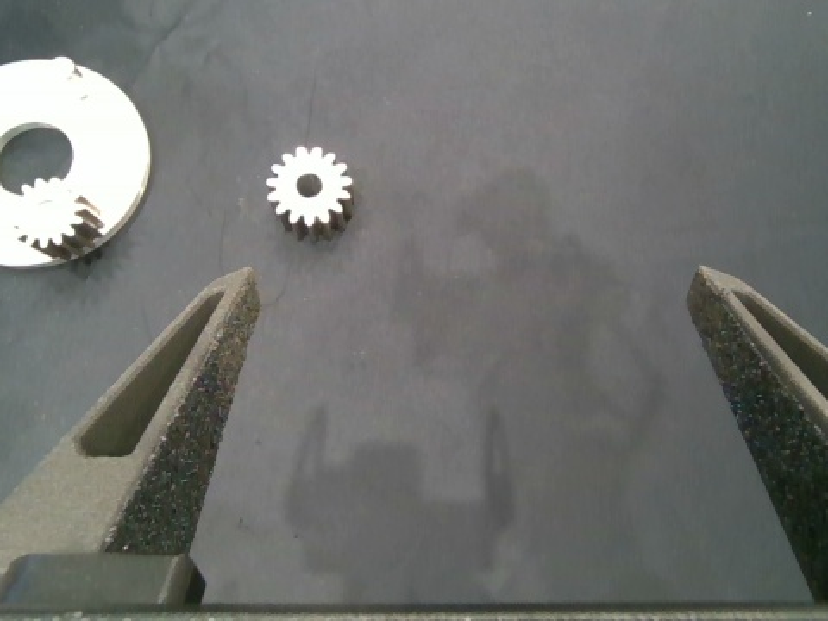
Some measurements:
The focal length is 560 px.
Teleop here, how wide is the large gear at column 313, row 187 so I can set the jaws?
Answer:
~4.8 cm
